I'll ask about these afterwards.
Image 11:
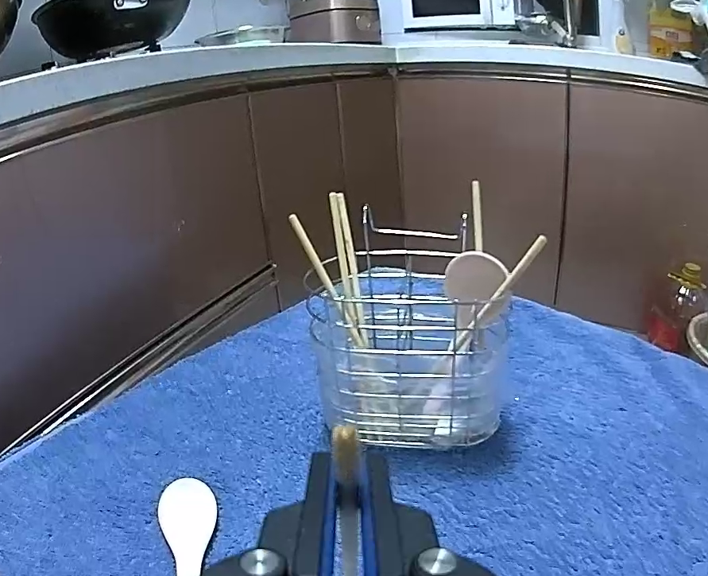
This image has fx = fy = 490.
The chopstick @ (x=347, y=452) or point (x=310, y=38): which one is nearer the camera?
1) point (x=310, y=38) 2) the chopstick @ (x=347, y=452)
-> 2
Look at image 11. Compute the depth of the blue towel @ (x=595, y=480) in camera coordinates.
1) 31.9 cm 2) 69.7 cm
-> 1
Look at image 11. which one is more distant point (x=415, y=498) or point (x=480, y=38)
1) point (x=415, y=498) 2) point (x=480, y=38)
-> 2
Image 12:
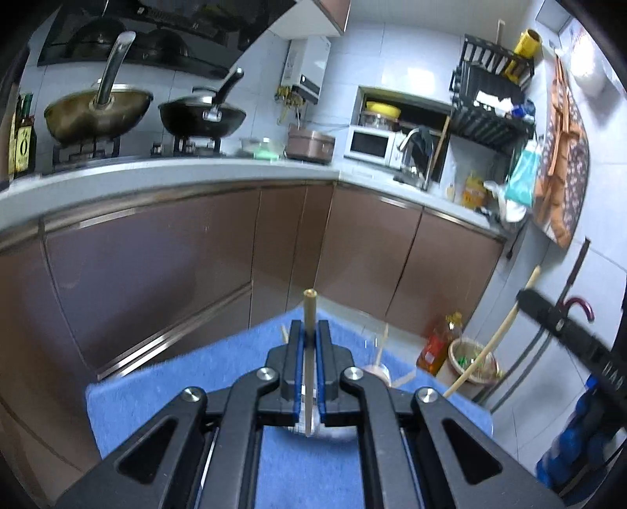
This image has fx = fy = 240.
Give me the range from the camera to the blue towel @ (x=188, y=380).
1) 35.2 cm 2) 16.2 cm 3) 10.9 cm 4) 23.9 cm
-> 1
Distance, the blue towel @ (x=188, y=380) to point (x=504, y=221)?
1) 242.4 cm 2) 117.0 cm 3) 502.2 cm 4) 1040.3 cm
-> 2
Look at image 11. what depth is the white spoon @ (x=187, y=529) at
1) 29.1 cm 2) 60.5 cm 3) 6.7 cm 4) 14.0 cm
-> 1
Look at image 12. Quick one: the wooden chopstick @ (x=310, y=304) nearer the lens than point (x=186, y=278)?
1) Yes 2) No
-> 1
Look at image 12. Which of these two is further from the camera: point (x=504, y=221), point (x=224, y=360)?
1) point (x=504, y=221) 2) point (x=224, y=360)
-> 1
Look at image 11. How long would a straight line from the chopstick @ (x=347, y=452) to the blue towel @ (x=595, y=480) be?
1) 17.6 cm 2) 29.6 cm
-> 2
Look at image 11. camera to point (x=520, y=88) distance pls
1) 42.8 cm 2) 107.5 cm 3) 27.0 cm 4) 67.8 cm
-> 2
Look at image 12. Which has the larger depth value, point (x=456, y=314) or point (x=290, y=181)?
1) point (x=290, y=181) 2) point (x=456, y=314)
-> 2
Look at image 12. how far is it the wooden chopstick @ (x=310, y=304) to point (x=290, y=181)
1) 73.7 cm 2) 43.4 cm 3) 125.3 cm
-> 1
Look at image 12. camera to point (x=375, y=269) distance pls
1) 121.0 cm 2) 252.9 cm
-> 1
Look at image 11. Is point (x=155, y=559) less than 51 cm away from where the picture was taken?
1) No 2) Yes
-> 2
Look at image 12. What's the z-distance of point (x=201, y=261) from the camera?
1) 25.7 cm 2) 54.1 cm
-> 2
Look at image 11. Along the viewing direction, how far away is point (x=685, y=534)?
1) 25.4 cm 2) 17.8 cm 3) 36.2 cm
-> 1
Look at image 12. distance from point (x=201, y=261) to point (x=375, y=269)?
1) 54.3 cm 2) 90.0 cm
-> 2
